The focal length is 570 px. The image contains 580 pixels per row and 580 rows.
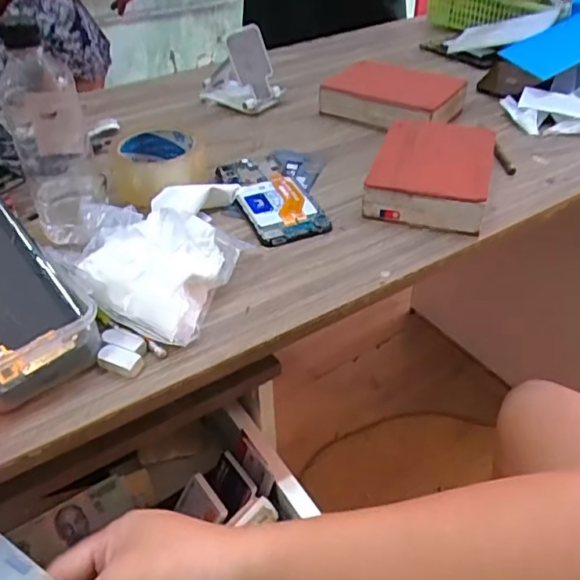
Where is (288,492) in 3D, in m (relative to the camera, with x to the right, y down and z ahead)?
(-0.001, 0.189, 0.530)

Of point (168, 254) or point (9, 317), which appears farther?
point (168, 254)

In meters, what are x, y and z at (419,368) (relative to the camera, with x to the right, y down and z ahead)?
(0.314, 0.190, 1.374)

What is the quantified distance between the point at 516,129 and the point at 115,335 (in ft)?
1.763

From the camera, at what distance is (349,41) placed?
0.951 meters

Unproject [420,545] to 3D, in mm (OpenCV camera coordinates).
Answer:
(80, 157, 349)

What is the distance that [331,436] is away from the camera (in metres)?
1.236

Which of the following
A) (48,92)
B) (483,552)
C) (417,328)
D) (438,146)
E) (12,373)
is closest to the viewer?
(483,552)

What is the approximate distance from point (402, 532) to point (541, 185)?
1.345ft

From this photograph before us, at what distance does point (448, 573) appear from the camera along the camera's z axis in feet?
1.127

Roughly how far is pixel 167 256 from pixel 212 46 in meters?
2.477

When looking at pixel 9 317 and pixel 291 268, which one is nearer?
pixel 9 317

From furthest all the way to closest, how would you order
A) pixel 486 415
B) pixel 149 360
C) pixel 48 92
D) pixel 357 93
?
pixel 486 415 > pixel 357 93 > pixel 48 92 > pixel 149 360

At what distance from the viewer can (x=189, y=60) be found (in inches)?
103.06

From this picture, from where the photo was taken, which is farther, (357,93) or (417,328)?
(417,328)

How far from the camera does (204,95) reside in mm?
817

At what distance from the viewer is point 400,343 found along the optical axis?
57.92 inches

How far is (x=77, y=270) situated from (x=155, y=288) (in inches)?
2.30

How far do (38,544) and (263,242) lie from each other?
34.8 centimetres

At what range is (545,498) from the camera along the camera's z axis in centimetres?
34.7

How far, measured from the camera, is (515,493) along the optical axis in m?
0.355

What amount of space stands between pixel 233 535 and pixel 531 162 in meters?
0.510

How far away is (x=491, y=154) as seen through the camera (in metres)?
0.639
